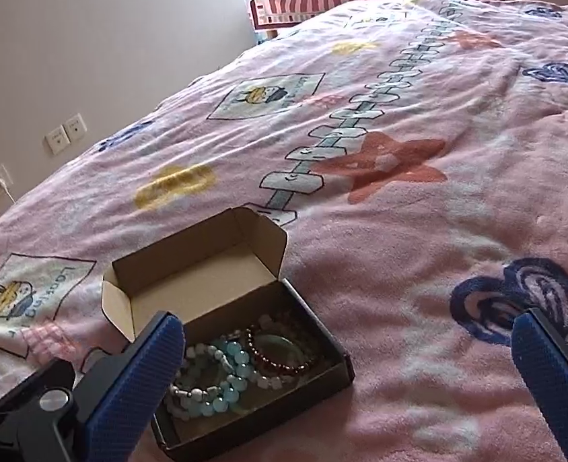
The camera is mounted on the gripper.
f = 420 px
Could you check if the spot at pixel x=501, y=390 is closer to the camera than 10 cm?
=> No
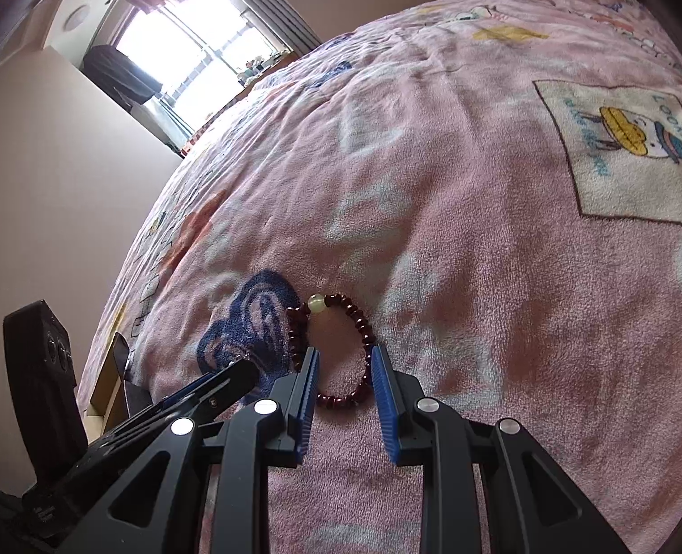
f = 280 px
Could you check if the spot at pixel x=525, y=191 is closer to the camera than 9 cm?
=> No
